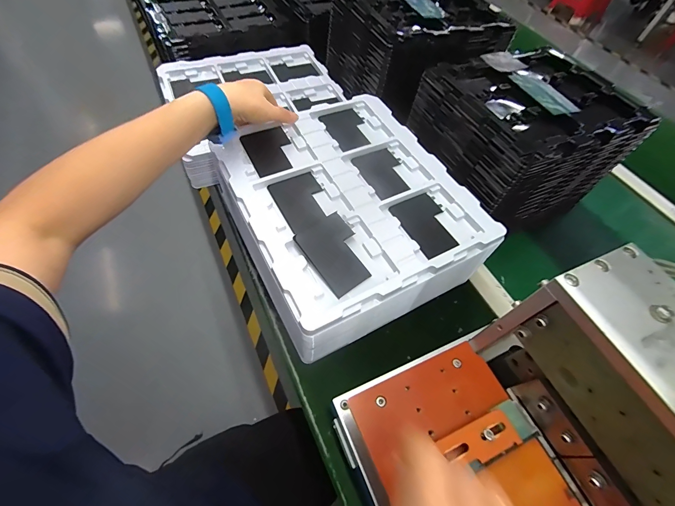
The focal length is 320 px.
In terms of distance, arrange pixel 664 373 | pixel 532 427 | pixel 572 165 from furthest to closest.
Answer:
pixel 572 165 → pixel 532 427 → pixel 664 373

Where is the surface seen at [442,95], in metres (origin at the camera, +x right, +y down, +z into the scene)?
(0.150, -0.224, 0.460)

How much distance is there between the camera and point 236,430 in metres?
0.52

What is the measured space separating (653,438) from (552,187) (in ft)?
1.20

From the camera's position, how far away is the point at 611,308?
0.21 m

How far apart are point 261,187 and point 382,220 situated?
6.34 inches

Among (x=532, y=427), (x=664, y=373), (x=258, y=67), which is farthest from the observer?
(x=258, y=67)

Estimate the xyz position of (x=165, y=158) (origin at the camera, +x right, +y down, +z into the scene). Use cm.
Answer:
(-18.6, -10.2, 34.7)

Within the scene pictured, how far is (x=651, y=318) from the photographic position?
0.675 ft

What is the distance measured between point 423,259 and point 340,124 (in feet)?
0.86

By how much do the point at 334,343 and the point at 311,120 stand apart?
32.7 centimetres

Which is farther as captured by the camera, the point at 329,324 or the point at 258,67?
the point at 258,67

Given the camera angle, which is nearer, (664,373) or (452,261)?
(664,373)

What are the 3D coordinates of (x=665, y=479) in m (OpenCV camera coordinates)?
(0.197, 0.136, 0.194)

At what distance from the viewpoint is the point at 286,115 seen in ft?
1.43

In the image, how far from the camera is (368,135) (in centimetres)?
49.0

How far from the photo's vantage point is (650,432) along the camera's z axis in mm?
195

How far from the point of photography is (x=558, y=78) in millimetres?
518

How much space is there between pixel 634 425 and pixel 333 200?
0.34 meters

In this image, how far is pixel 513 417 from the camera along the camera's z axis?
0.28m

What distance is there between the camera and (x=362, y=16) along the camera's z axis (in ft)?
1.81

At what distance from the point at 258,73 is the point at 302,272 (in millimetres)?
510

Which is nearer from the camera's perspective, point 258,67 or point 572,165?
point 572,165
